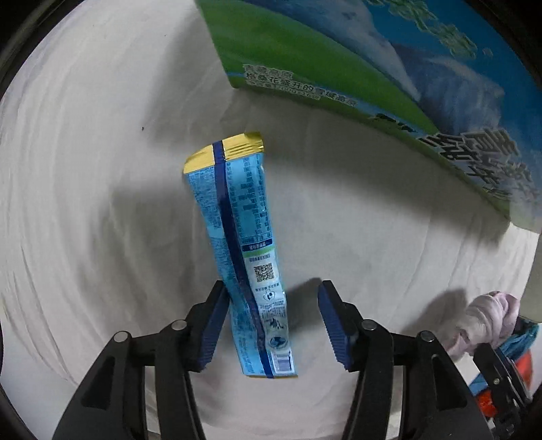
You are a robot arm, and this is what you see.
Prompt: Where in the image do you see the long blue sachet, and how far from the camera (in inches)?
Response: (242,250), 3.8 inches

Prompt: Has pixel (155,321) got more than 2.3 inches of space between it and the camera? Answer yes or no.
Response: yes

